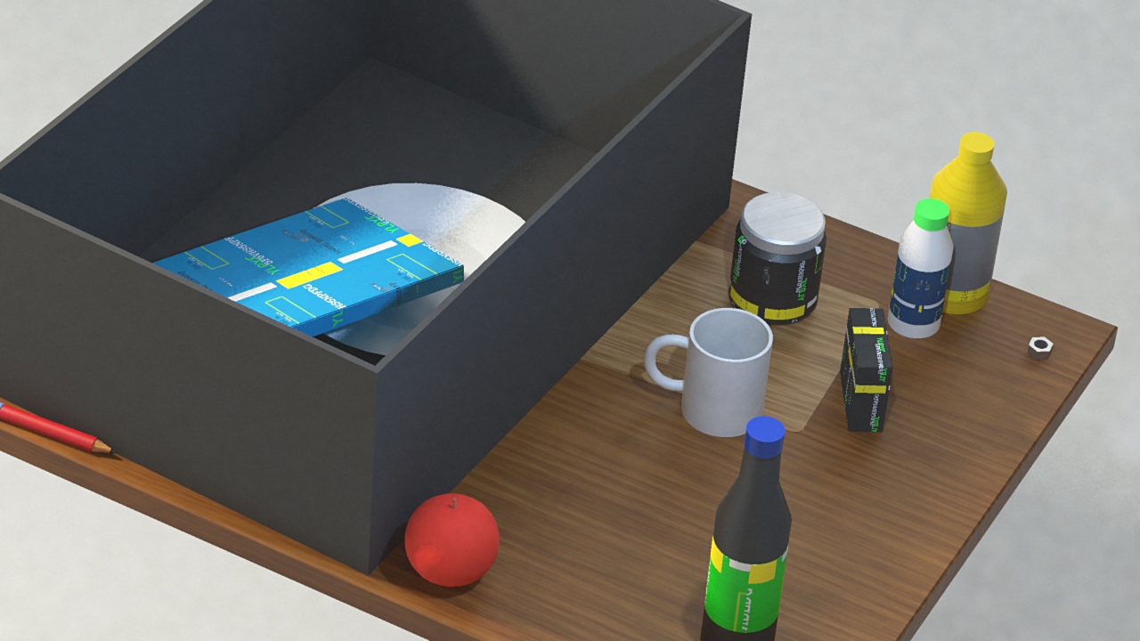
(1) For this image, determine the depth of the spot at pixel 827,317.
Solution: About 338 cm
(2) For this image, determine the depth of the spot at pixel 567,162.
Solution: About 353 cm
(3) For this image, determine the depth of the mug at 720,370.
Solution: About 321 cm
(4) For this image, determine the depth of the book at 320,267.
Solution: About 330 cm
(5) For this image, determine the depth of the bottle at 749,544.
Solution: About 295 cm
